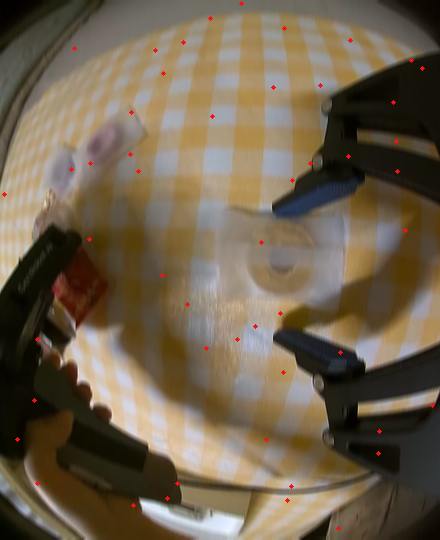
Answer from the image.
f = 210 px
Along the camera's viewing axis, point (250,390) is 5 inches out.
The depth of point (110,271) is 6 inches.
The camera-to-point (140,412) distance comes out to 7 inches.
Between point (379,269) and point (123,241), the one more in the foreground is point (379,269).
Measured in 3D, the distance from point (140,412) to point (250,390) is 5 inches.
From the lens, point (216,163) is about 5 inches away.
